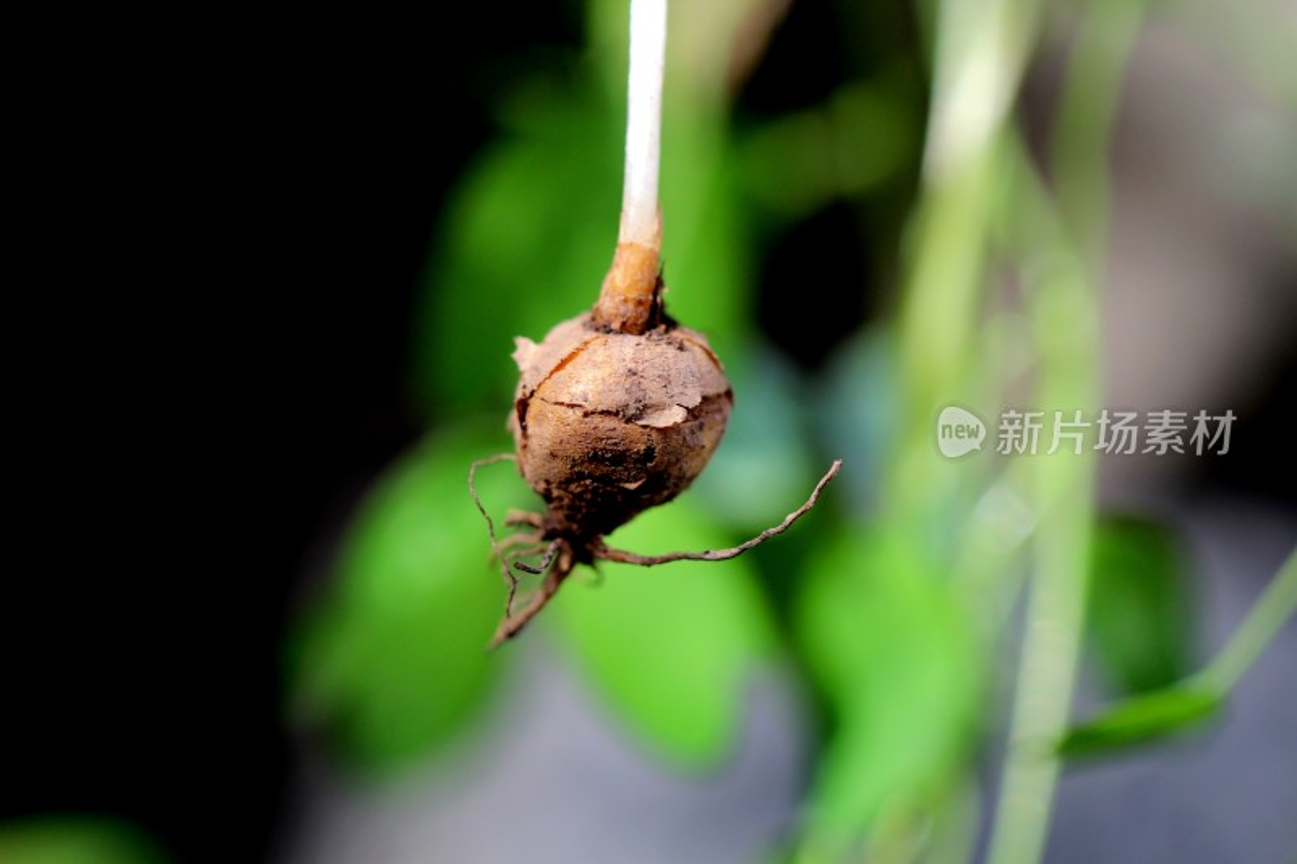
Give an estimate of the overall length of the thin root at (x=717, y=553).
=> I'd say 0.7 inches.
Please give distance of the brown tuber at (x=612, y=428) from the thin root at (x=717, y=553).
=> They're about 0.5 inches apart.
